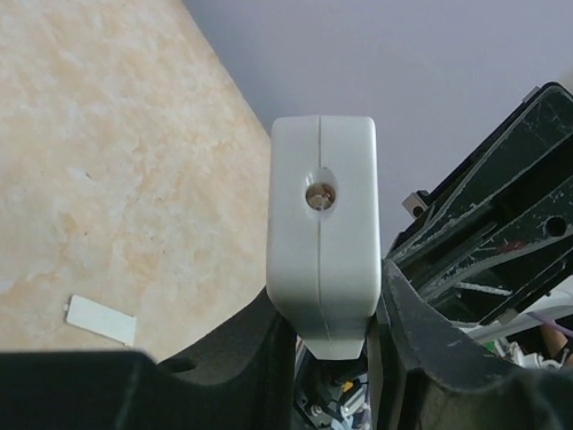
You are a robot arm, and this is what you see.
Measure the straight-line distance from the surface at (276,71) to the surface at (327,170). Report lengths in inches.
30.5 inches
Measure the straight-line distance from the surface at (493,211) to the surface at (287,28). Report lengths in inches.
26.5 inches
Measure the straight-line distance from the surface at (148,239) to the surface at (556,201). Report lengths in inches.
15.6 inches
